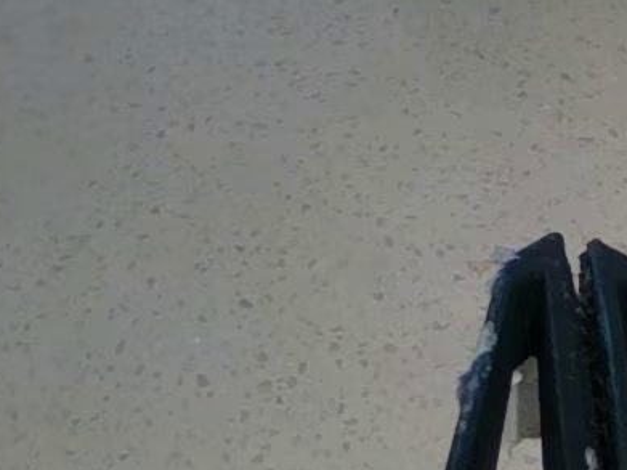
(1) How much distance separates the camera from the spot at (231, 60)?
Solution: about 46.0 centimetres
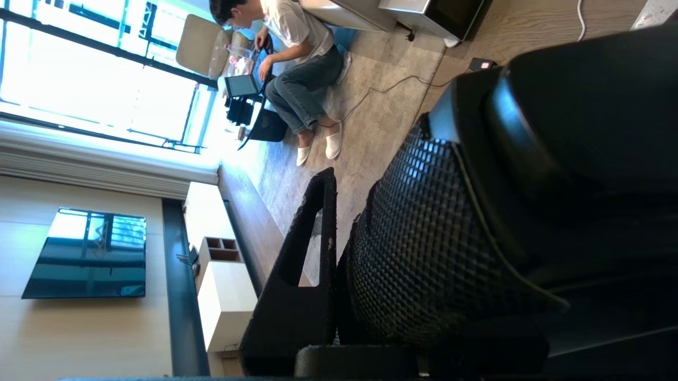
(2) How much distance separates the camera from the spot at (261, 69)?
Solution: about 219.2 centimetres
